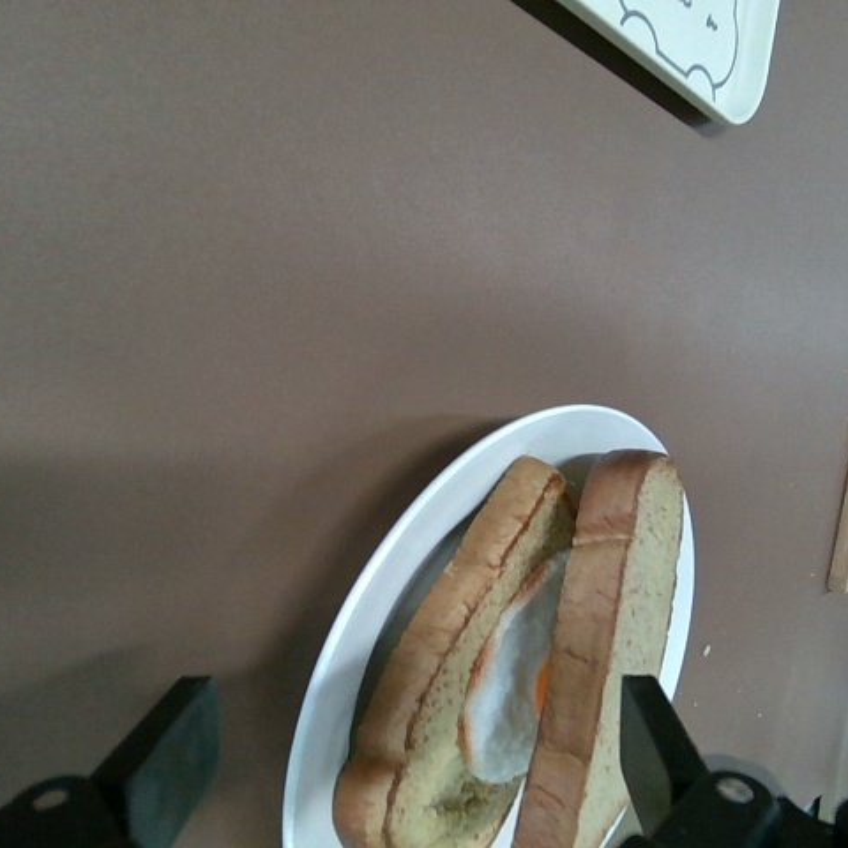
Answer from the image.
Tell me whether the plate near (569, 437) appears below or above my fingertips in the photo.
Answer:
above
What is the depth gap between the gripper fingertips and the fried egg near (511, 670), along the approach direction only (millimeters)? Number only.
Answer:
63
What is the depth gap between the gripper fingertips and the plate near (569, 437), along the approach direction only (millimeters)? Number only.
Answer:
90
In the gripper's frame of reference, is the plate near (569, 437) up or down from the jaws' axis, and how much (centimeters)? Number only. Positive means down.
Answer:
-5.3
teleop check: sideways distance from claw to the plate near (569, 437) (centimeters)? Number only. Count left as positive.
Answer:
-4.9
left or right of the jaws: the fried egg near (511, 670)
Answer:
right
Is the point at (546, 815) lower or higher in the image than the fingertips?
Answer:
lower
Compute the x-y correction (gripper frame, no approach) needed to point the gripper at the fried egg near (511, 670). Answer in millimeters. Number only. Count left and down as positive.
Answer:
-26, 23
